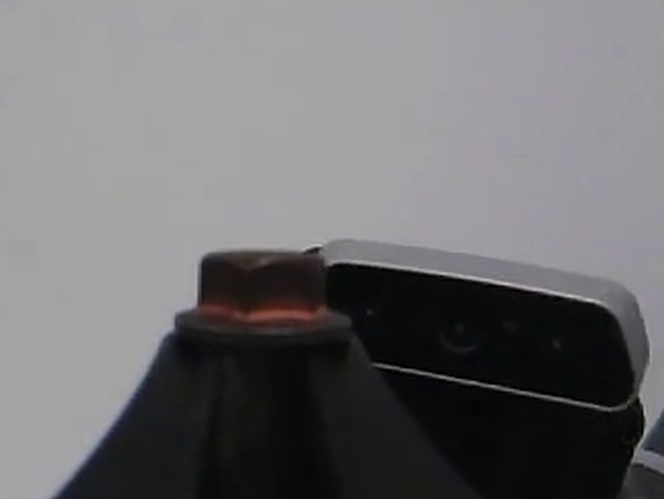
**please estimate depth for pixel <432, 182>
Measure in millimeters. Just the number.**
677

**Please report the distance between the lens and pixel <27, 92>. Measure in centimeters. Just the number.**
66.4

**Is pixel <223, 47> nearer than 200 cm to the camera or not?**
Yes

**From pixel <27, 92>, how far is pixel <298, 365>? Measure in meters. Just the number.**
0.604

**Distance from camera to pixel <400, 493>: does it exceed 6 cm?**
Yes

